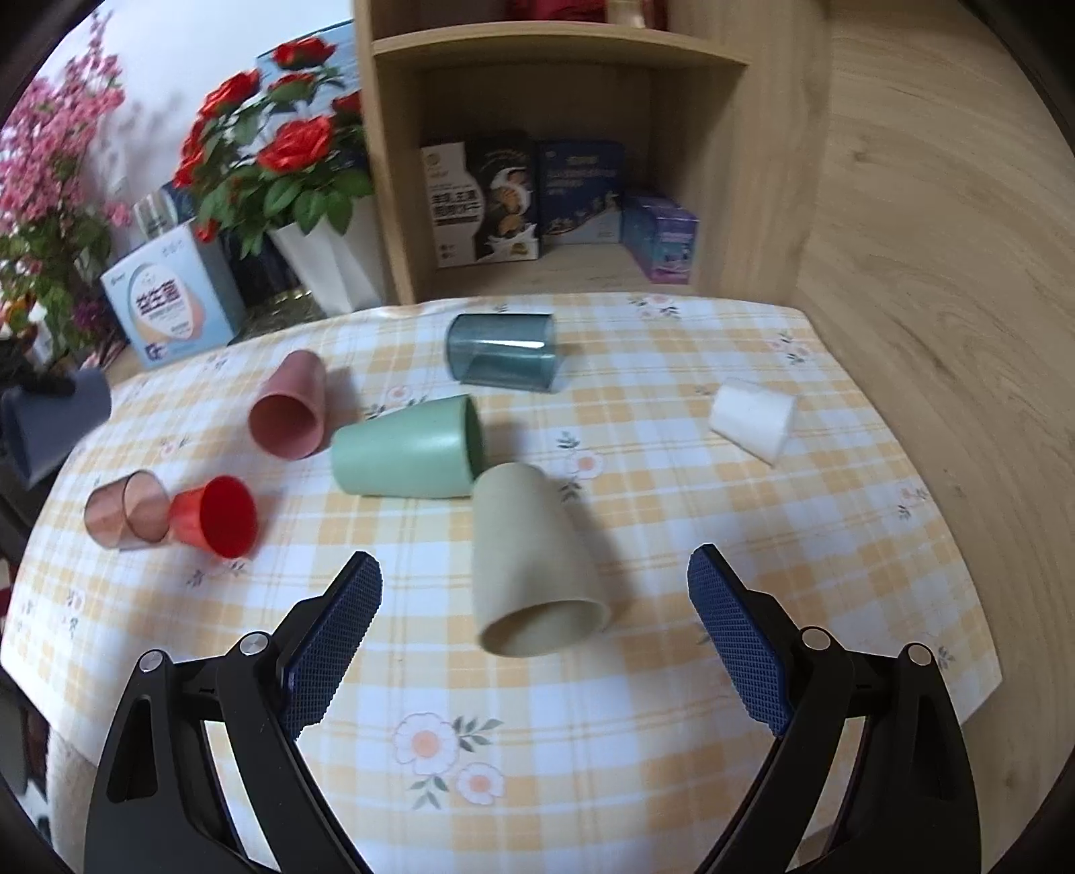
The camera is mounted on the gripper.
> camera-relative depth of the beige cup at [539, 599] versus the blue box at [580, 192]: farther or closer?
Closer
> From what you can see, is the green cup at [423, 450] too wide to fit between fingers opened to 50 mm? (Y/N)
Y
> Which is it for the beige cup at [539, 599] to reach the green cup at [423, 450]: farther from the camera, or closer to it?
Farther
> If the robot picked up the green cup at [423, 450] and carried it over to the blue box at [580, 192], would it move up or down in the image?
Up
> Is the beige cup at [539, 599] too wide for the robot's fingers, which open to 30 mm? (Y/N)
Y
